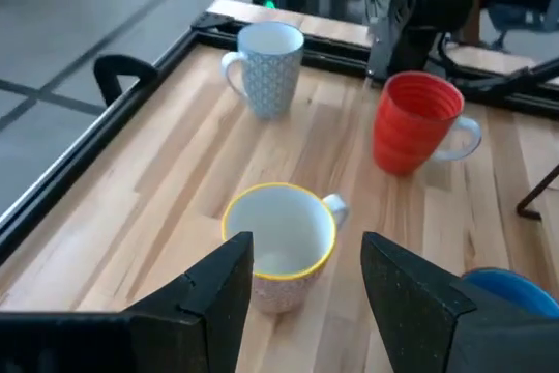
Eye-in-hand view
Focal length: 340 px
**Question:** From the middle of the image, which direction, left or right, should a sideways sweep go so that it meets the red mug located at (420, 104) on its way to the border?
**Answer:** right

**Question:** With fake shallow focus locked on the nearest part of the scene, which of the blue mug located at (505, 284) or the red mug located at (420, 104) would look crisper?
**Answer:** the blue mug

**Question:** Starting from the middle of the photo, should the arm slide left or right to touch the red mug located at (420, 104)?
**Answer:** right

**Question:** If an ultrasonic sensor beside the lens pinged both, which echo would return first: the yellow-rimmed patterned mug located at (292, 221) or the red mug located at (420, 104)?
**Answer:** the yellow-rimmed patterned mug

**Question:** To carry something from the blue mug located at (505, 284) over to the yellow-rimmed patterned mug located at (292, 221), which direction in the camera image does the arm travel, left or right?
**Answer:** left

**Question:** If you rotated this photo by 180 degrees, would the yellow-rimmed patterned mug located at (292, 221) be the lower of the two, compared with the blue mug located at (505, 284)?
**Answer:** yes

